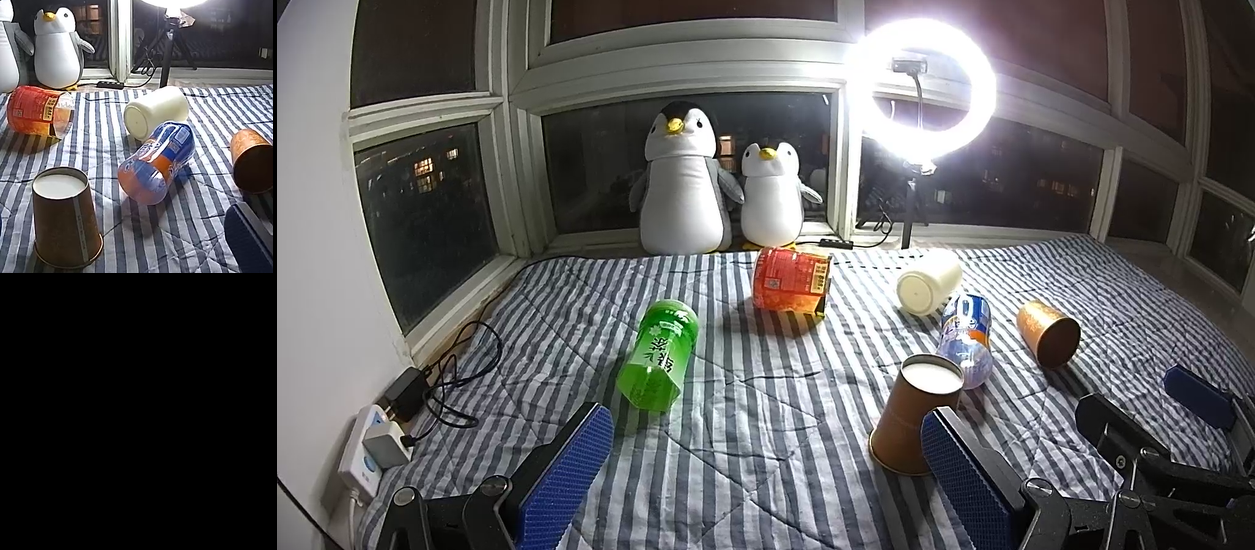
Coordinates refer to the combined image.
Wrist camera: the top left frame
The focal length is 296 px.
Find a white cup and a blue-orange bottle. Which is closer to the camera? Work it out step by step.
White cup: pixel (156, 109), depth ≈ 45.7 cm
Blue-orange bottle: pixel (156, 164), depth ≈ 33.4 cm
Comparison: 33.4 < 45.7
Closer: blue-orange bottle
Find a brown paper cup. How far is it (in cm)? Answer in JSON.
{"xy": [66, 219], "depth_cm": 24.7}
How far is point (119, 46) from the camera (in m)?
0.754
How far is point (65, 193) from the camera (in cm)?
24.7
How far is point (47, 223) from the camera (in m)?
0.250
